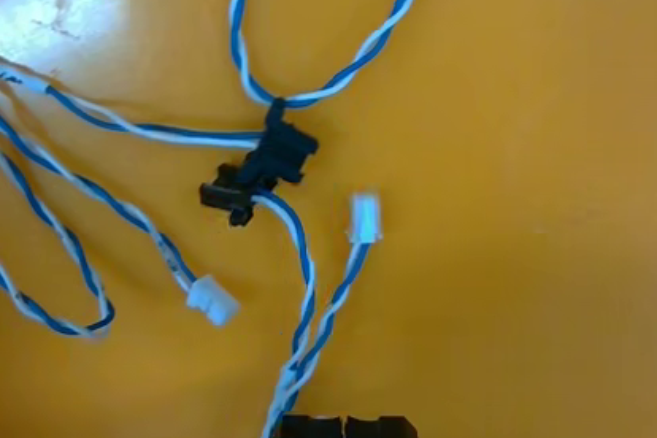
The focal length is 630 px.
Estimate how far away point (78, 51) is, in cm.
10.8
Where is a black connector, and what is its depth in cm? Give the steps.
Location: (280, 151)
Edges: (227, 210), (297, 129)
Size in the image = sqrt((297 - 227)**2 + (210 - 129)**2) = 107 px
True size ~ 1.9 cm
Distance from the camera = focal length * true size / size in the image = 630 * 1.9 / 107 = 11.2 cm
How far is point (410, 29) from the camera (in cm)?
10.7
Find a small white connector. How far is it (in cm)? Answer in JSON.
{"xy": [207, 295], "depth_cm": 11.4}
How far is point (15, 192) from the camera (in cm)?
11.4
